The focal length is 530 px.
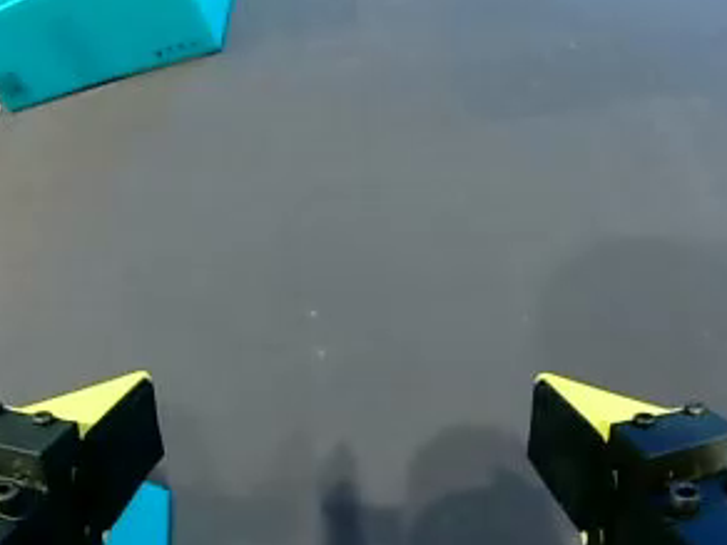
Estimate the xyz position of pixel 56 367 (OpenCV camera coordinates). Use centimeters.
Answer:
(-23.5, 8.2, 35.6)

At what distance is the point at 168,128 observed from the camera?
450 mm

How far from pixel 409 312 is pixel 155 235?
8.30 inches

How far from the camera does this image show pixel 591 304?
0.307 m

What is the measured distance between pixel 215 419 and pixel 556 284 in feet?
0.757

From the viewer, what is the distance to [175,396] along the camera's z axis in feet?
1.088

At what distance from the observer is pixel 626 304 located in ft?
0.993

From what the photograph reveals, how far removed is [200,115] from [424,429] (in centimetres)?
33.3

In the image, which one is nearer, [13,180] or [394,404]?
[394,404]

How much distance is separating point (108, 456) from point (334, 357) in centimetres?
24.1

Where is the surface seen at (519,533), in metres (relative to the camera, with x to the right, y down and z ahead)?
(0.085, 0.148, 0.258)

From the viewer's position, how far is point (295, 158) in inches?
15.89

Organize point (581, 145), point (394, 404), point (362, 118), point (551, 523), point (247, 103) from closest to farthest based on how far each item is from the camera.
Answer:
point (551, 523), point (394, 404), point (581, 145), point (362, 118), point (247, 103)

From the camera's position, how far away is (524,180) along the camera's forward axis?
0.356 meters

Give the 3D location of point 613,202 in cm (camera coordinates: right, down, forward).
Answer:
(17.3, -4.3, 33.4)

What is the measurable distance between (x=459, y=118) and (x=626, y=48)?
0.175m

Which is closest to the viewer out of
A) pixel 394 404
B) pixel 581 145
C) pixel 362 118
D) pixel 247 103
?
pixel 394 404

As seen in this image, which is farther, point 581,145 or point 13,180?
point 13,180

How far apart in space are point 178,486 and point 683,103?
0.466m

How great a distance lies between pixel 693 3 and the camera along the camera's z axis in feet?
1.321

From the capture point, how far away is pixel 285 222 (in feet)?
1.239

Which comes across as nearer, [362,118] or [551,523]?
[551,523]

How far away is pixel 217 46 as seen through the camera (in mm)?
481
